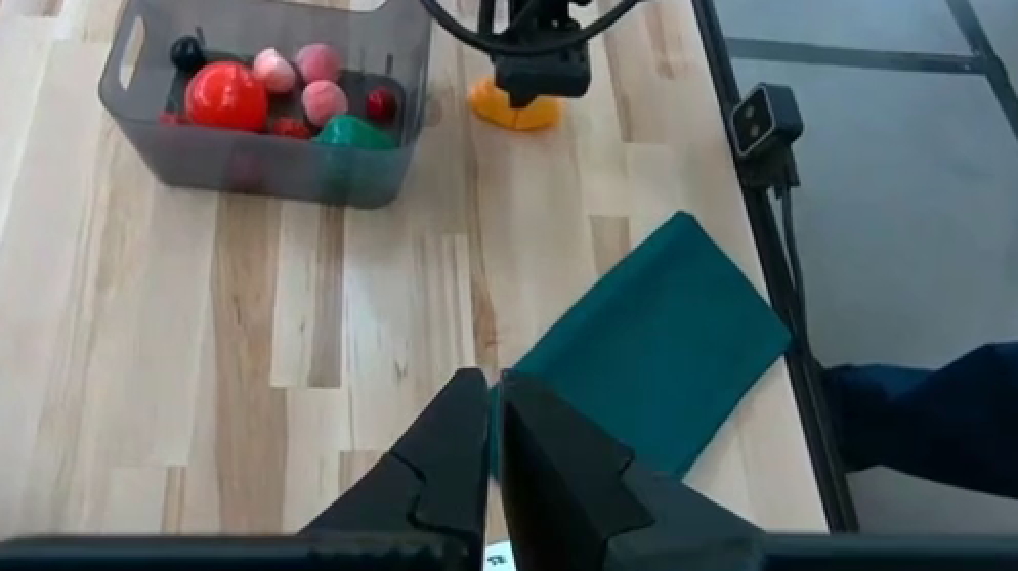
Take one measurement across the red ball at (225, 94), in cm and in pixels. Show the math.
True size ≈ 5.6 cm
Endpoints: (185, 91), (268, 99)
Size in the image = sqrt((268 - 185)^2 + (99 - 91)^2) = 83 px
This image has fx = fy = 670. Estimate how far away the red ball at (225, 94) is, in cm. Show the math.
Depth = focal length * true size / size in the image = 670 * 5.6 / 83 = 45.2 cm
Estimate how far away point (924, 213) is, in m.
1.717
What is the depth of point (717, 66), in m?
0.585
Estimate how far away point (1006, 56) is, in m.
2.030
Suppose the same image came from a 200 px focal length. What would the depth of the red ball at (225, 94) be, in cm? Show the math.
Depth = focal length * true size / size in the image = 200 * 5.6 / 83 = 13.5 cm
